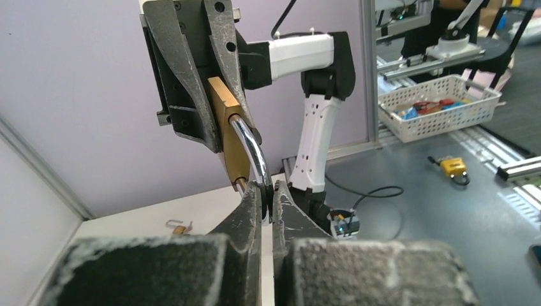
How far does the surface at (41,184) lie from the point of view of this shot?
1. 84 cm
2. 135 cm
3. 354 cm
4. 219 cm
1
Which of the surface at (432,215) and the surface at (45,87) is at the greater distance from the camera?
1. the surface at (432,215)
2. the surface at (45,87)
2
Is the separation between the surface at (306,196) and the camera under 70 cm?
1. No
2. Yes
2
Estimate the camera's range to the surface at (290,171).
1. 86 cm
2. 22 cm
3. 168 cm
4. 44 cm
1
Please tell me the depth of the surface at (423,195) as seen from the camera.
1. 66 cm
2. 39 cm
1
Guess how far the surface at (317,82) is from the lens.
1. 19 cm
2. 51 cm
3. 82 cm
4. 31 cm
2
